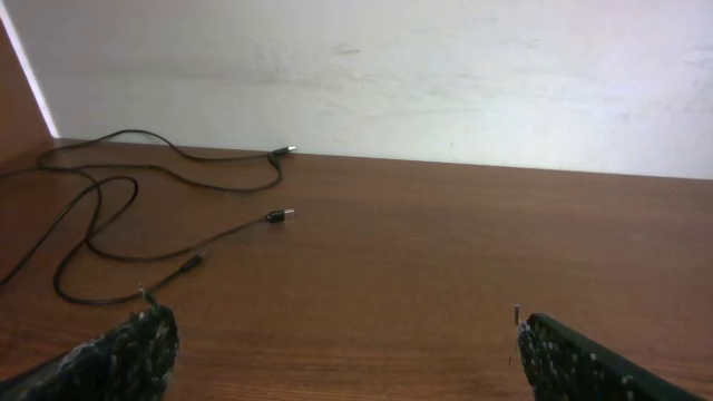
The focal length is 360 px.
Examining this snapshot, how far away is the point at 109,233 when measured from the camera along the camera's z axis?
1.334ft

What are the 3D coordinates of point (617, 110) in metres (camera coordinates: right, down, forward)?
(0.414, -0.144, 0.569)

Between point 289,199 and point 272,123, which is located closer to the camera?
point 289,199

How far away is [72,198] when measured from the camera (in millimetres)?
466

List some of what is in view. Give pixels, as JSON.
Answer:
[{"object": "cables", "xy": [167, 257]}]

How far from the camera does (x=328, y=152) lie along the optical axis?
63.1 centimetres

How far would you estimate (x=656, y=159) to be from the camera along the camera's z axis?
60.5 centimetres

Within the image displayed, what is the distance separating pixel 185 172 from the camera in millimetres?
547

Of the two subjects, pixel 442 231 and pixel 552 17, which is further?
pixel 552 17

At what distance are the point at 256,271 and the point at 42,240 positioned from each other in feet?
0.80

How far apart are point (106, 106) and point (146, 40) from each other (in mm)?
145

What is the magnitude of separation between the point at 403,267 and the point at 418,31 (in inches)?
13.93

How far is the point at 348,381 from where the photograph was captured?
0.27m

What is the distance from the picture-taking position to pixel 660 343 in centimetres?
30.9

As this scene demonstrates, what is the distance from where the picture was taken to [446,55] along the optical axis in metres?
0.54

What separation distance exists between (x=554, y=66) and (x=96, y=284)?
64.5 cm

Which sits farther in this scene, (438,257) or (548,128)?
(548,128)

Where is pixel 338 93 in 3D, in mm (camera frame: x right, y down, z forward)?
(-31, -174, 580)
